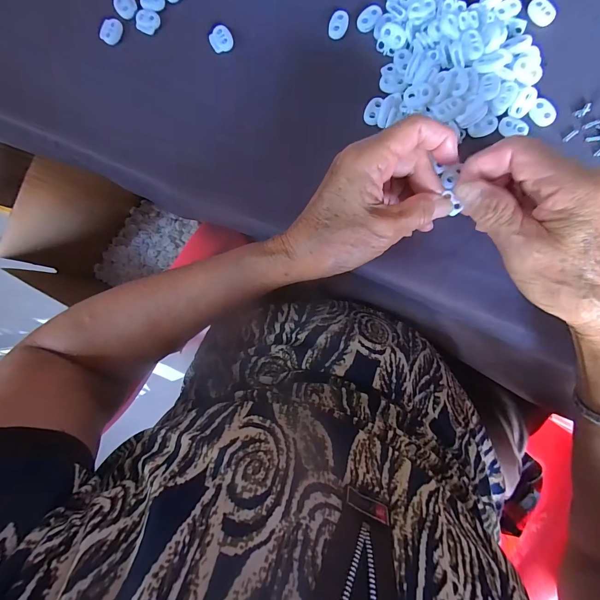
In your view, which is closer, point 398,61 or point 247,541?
point 247,541

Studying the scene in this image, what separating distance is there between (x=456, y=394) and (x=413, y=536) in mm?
140

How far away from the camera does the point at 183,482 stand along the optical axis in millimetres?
162

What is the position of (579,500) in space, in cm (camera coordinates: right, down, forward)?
(21.3, 15.3, 25.2)

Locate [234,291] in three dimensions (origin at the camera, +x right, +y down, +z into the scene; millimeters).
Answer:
(-47, -6, 238)

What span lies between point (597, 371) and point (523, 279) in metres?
0.076

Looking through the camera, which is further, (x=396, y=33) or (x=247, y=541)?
(x=396, y=33)

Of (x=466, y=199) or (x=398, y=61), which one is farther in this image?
(x=398, y=61)

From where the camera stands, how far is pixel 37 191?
61.4 centimetres

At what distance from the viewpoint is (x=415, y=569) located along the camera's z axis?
161 mm

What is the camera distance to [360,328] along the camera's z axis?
0.293m

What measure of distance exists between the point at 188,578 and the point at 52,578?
0.181 ft

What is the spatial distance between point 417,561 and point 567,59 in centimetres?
37.4

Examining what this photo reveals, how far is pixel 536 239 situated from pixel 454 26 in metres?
0.192

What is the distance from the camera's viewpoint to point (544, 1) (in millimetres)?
262

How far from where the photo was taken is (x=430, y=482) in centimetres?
20.8

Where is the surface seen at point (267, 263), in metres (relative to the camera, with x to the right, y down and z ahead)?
(-0.022, -0.024, 0.224)

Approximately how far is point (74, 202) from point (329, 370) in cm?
70.7

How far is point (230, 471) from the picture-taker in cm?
16.7

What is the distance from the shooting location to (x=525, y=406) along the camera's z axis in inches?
13.04

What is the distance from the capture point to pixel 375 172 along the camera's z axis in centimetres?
20.5

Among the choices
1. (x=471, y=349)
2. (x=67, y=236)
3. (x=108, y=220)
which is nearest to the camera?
(x=471, y=349)

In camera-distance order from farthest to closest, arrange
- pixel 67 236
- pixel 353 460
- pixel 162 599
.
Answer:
pixel 67 236 > pixel 353 460 > pixel 162 599
